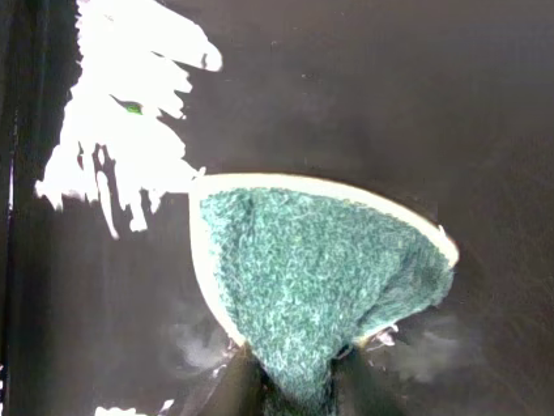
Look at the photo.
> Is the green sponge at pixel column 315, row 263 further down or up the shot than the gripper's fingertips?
up
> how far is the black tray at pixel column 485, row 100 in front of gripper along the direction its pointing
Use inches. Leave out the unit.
1.3
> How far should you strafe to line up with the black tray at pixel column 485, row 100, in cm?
right 4.5
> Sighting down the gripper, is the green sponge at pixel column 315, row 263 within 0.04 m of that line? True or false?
true
